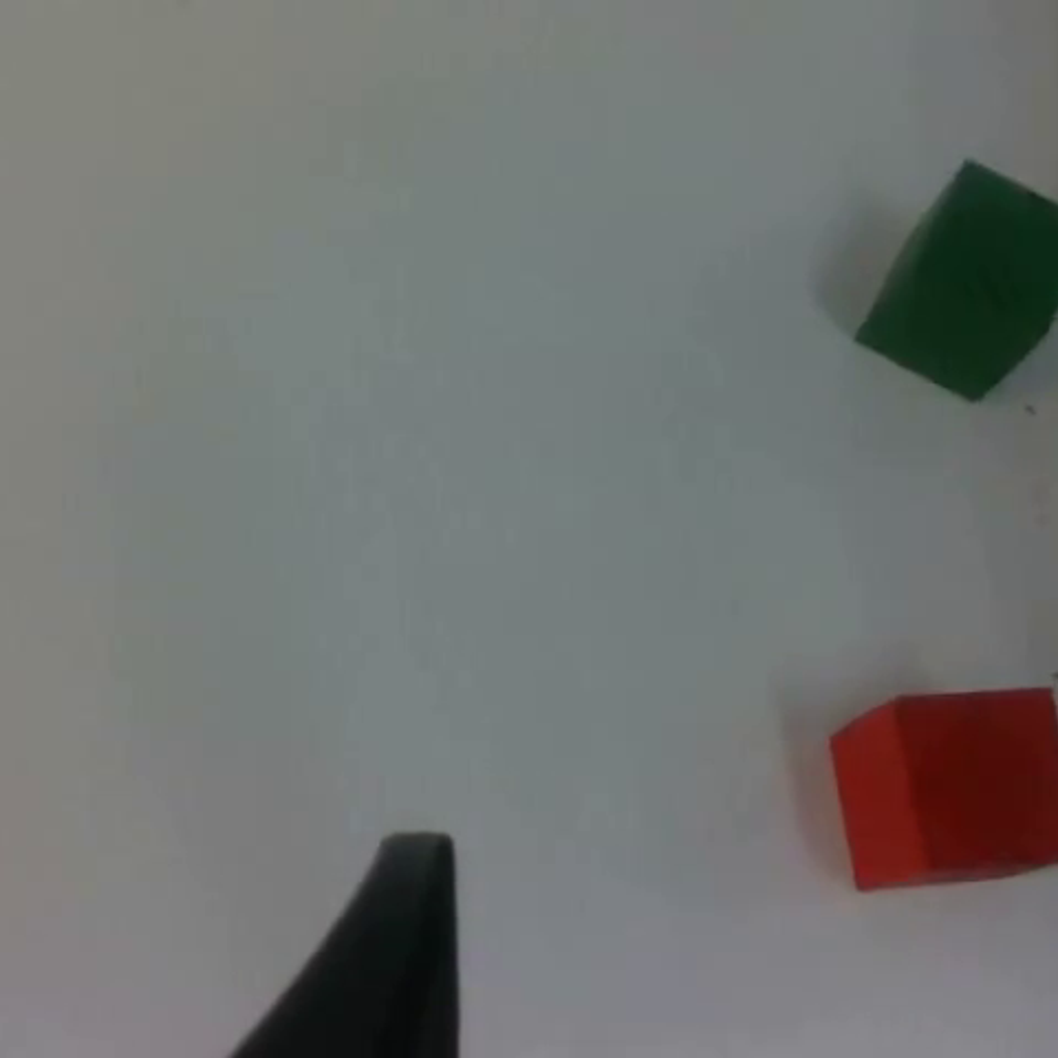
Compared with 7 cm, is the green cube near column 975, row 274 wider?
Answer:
No.
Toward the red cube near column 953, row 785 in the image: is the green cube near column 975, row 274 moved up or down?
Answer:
Down.
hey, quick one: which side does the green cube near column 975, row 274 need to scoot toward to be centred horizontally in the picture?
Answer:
Left.
